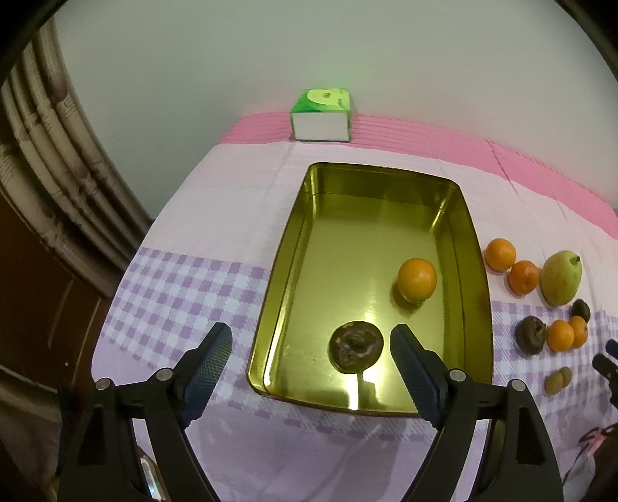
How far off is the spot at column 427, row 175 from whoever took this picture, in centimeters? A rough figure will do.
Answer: The spot at column 427, row 175 sits about 23 centimeters away.
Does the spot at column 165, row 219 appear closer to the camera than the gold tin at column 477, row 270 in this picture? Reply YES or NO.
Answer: NO
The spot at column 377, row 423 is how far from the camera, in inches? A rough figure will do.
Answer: Roughly 6 inches from the viewpoint.
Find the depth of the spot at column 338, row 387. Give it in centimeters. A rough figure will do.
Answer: 17 centimeters or so.
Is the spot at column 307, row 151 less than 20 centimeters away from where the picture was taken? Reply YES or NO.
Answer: NO
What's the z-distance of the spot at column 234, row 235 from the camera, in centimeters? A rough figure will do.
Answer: Roughly 26 centimeters from the viewpoint.
